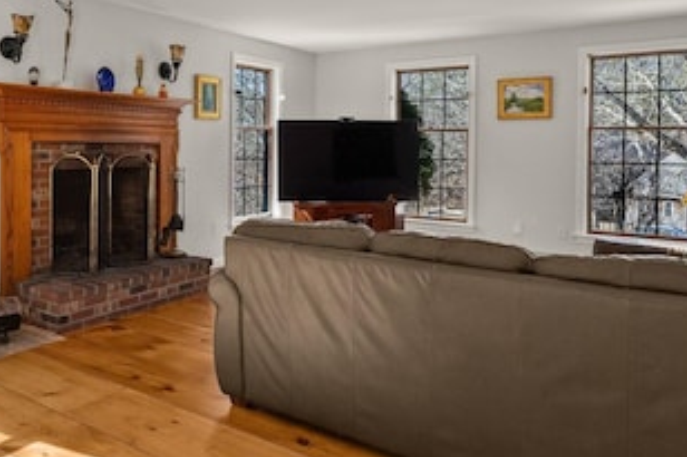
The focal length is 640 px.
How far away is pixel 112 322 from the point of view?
4.32m

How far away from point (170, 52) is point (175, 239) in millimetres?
1671

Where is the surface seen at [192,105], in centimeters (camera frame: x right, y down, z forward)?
(-142, -115, 581)

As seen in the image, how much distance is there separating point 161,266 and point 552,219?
151 inches

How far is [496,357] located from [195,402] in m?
1.45

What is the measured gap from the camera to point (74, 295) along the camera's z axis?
407cm

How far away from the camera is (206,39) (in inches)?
235

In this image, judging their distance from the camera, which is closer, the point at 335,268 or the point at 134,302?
the point at 335,268

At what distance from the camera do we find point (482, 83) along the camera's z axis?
6.89 m

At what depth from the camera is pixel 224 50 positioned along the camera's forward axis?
6.23m

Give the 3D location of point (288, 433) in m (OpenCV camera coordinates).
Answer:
(-0.26, 0.86, 2.88)

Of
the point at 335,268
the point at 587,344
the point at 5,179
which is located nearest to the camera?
the point at 587,344

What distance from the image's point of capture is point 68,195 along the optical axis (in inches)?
181

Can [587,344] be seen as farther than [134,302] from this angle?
No

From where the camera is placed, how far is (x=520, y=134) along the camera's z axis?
6789 millimetres

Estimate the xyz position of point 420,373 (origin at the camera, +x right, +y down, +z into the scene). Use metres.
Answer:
(0.26, 0.53, 2.58)

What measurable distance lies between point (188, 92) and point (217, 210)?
1.22 meters

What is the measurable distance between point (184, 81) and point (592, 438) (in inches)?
179

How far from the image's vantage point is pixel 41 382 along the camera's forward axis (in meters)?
3.20

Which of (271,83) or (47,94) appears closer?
(47,94)

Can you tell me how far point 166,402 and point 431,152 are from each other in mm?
4880

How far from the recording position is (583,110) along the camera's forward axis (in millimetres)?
6452

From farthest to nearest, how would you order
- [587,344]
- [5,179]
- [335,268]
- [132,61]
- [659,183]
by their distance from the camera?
[659,183] → [132,61] → [5,179] → [335,268] → [587,344]
